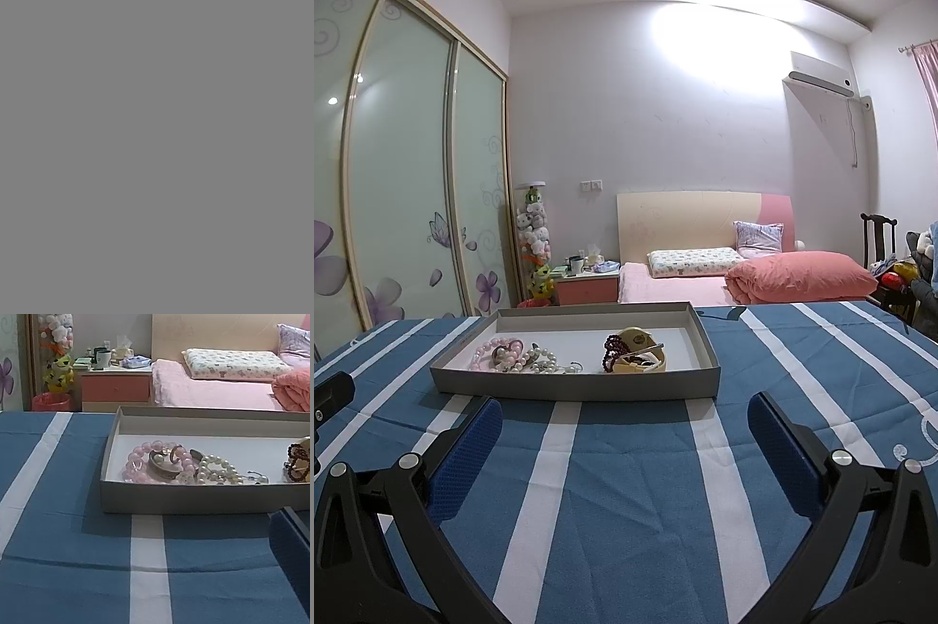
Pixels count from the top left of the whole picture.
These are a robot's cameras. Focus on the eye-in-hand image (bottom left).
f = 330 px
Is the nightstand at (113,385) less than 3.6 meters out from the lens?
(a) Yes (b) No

a

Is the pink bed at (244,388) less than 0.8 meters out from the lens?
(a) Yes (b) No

b

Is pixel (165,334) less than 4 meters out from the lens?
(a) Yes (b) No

a

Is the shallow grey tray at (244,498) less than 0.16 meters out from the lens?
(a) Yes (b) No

b

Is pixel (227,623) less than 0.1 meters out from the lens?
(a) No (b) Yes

a

